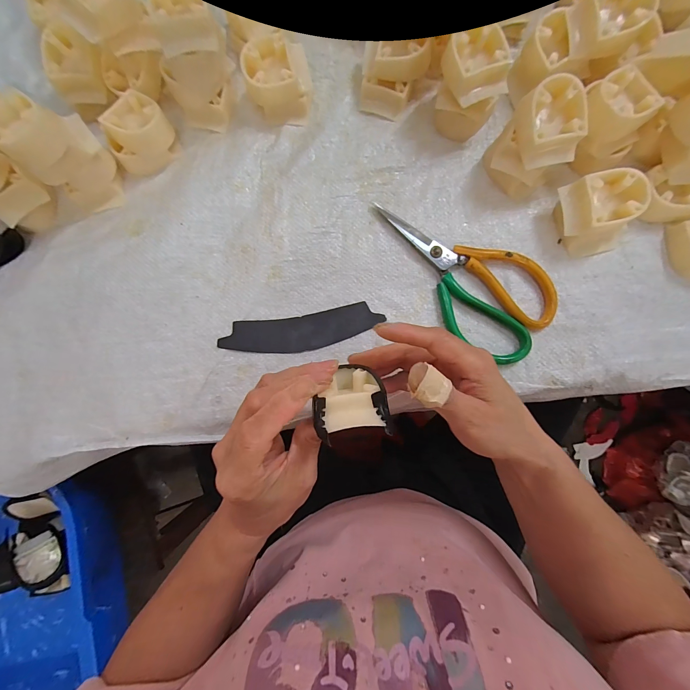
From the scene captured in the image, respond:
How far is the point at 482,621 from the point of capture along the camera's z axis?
18.6 cm

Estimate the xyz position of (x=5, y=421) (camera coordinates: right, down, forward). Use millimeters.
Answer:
(-312, 70, 279)

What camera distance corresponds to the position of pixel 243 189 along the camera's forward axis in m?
0.306

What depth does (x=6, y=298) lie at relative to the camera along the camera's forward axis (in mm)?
290

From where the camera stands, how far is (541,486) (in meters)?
0.214

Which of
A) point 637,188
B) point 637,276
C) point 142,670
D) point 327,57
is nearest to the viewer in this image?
point 142,670

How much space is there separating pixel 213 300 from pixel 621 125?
38.8 centimetres

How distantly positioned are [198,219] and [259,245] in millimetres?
65

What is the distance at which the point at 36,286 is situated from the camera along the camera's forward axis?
287 millimetres

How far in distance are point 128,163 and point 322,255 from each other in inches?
8.50

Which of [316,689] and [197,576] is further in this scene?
[197,576]

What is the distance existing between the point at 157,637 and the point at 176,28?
0.470 m

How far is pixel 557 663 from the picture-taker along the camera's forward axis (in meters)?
0.167

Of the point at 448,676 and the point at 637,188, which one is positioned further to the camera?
the point at 637,188

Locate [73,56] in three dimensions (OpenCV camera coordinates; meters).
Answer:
(-0.269, -0.286, 0.301)

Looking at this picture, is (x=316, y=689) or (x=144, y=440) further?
(x=144, y=440)

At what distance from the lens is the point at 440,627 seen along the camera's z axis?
0.606ft

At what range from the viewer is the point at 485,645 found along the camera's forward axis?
0.568 feet

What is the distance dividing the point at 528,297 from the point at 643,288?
0.343 ft

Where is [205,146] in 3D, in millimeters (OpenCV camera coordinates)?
(-143, -204, 312)

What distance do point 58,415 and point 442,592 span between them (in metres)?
0.355

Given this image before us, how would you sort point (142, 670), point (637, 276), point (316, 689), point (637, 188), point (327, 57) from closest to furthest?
point (316, 689) < point (142, 670) < point (637, 188) < point (637, 276) < point (327, 57)

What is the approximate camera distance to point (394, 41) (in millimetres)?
278
